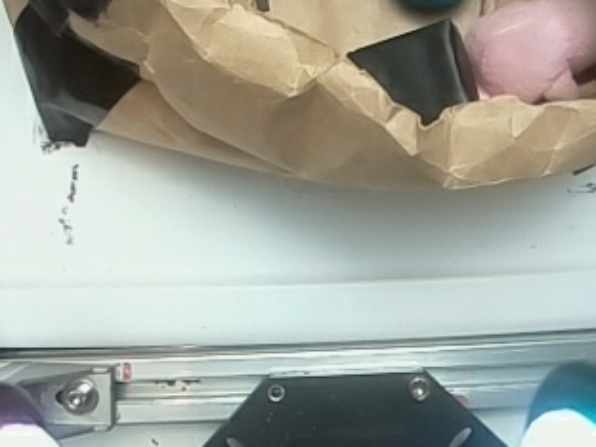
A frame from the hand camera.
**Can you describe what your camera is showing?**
I see a crumpled brown paper bag holding a black item and a smooth pink item on a white surface, with a metal rail and a black plate with screws along the bottom.

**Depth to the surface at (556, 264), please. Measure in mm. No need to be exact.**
282 millimetres

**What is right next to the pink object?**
A black object with a flat face is right next to the pink object.

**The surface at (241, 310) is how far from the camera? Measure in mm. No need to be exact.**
278 millimetres

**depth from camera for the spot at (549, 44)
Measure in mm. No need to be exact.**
252 millimetres

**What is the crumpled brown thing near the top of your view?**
It looks like a crumpled brown paper bag.

